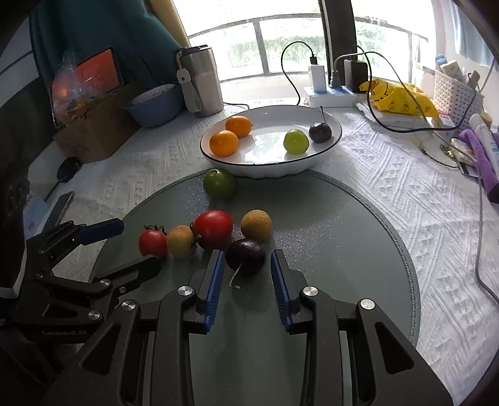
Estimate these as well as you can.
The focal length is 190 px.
A grasp on the red tomato at pixel [212, 226] requires a jaw opening of about 32 millimetres.
From the look of it, the blue bowl is 361 millimetres from the camera.
The red tomato at pixel [212, 226] appears at a camera distance of 142 millimetres.
